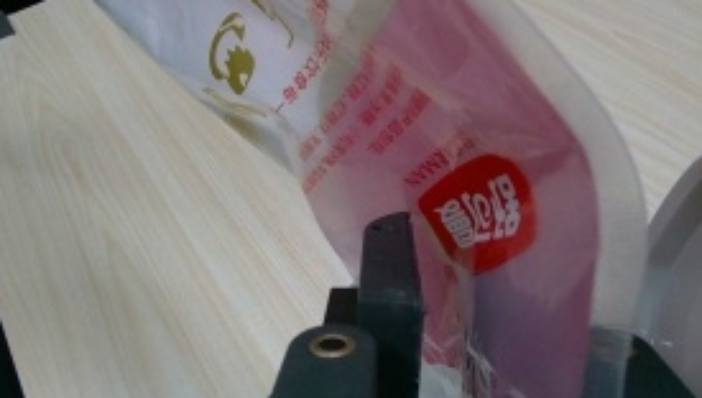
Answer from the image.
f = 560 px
Depth to the point at x=39, y=332, please.
A. 307 mm B. 1392 mm C. 144 mm D. 653 mm

A

What depth would a depth sensor at the camera report for the point at x=218, y=315?
A. 296 mm B. 150 mm

A

Q: distance between the point at x=218, y=315 and the point at x=108, y=121?
A. 331 mm B. 570 mm C. 192 mm D. 112 mm

C

Distance of the point at x=141, y=371 from the lens?
A. 1246 mm B. 134 mm C. 593 mm D. 282 mm

D

